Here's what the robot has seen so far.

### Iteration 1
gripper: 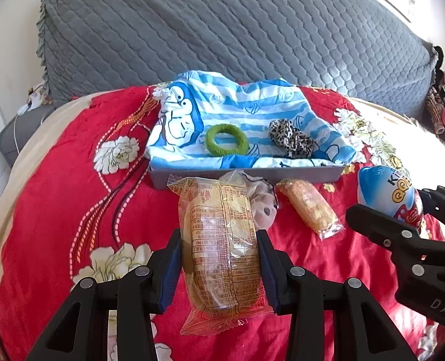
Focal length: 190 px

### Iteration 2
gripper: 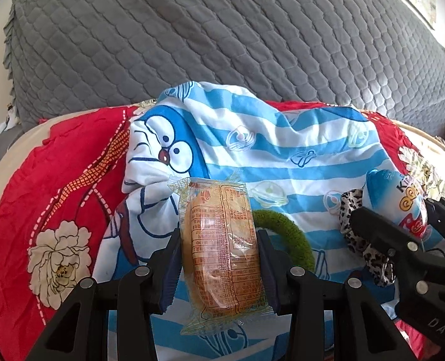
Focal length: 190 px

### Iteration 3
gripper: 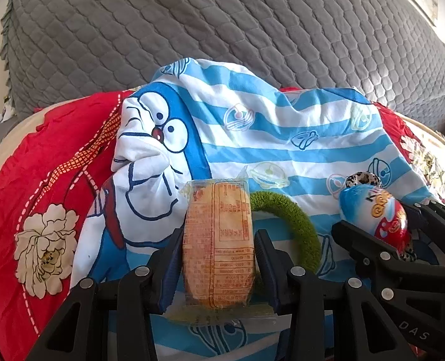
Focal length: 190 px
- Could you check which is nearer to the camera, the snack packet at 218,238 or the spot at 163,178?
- The snack packet at 218,238.
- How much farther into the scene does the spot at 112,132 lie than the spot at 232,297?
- 137 mm.
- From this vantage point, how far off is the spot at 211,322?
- 87 mm.
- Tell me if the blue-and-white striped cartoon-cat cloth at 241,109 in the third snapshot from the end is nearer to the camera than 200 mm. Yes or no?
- No.
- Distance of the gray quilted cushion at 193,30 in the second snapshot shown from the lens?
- 323 mm.
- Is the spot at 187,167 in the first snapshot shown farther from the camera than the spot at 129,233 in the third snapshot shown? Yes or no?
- Yes.
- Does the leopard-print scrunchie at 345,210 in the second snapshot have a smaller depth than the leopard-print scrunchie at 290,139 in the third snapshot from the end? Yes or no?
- Yes.
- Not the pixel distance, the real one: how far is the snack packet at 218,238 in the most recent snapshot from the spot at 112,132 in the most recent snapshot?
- 207 mm.
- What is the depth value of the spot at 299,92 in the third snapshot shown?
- 195 mm.
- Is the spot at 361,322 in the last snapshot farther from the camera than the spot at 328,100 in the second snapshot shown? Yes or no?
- No.
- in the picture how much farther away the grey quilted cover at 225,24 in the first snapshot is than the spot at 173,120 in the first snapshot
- 147 mm.
